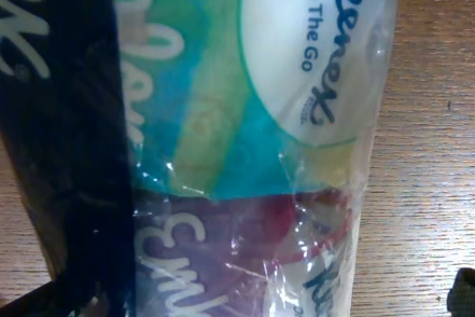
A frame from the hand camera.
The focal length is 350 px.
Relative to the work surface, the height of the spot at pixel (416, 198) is 0.000 metres.
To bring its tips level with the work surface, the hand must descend 0.035 metres.
